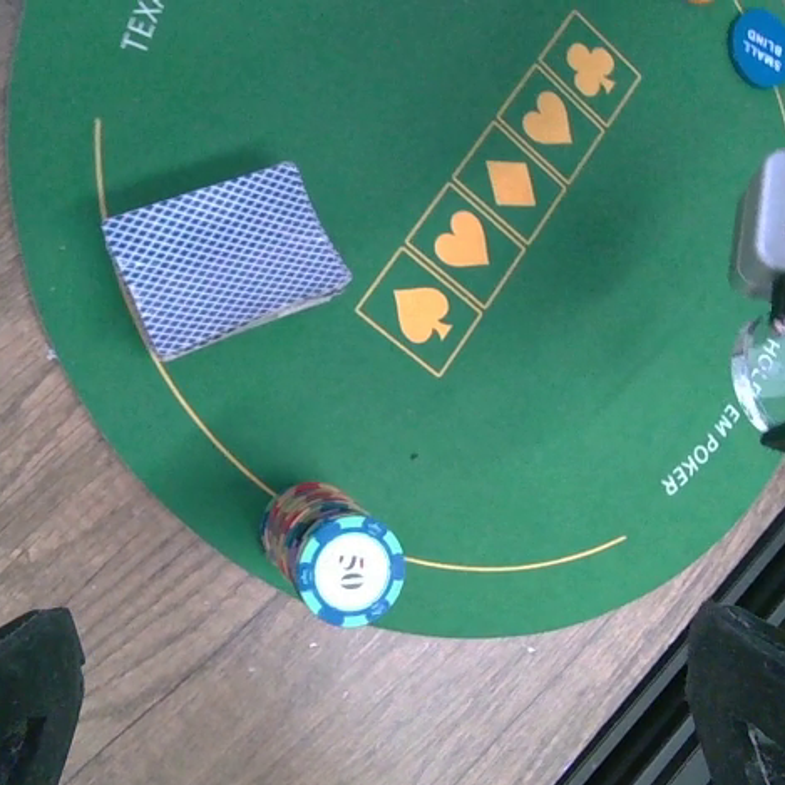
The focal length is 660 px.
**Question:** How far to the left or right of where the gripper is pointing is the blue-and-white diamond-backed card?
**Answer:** Left 6.9 centimetres

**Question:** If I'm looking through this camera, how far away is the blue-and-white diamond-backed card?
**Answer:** 27.8 centimetres

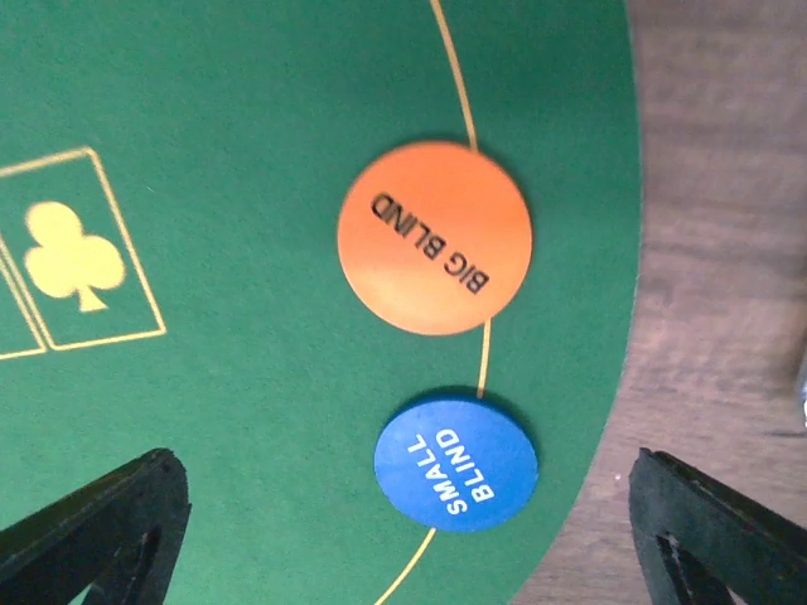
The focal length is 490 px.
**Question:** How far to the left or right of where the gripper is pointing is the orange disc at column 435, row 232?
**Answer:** Right 0.6 centimetres

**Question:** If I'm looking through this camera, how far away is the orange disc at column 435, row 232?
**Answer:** 12.3 centimetres

